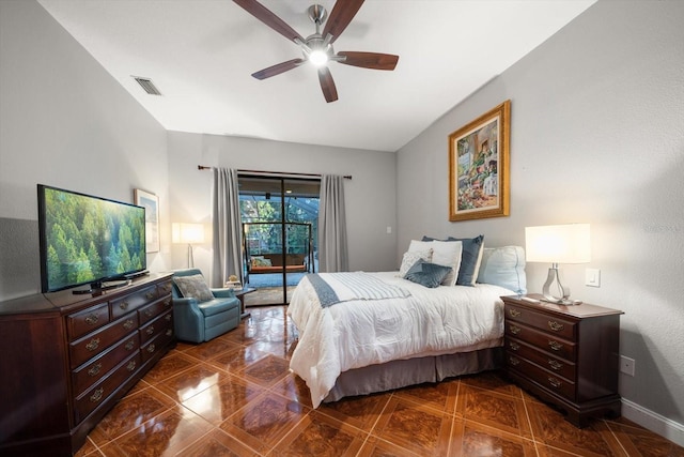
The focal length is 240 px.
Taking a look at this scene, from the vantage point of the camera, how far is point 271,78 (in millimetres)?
2449

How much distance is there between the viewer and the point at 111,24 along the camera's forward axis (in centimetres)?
184

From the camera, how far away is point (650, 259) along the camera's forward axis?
145 cm

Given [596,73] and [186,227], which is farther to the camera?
[186,227]

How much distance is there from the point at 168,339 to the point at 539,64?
4373mm

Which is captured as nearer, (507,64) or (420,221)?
(507,64)

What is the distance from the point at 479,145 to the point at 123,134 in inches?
154

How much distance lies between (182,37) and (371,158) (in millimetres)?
3204

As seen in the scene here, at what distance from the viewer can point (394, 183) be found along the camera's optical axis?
15.3 feet

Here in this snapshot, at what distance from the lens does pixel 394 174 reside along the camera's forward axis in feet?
15.3

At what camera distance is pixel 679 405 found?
4.42 ft

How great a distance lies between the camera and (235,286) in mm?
3514

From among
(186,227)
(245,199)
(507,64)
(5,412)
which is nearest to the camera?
(5,412)

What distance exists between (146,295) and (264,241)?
2.15 m

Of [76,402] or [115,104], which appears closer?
[76,402]

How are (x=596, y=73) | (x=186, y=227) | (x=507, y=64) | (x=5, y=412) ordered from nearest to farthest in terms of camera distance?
(x=5, y=412) < (x=596, y=73) < (x=507, y=64) < (x=186, y=227)

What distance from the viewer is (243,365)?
2.25 metres

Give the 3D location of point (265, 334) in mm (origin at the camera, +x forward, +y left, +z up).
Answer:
(2951, 934, -1293)

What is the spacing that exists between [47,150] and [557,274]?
3776mm

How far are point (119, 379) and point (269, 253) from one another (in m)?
2.65

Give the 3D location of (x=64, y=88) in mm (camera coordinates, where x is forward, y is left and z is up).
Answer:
(1901, 2184, 1102)

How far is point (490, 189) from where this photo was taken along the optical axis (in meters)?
2.56

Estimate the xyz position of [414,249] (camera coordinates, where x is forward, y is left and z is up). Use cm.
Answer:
(288, -86, -25)
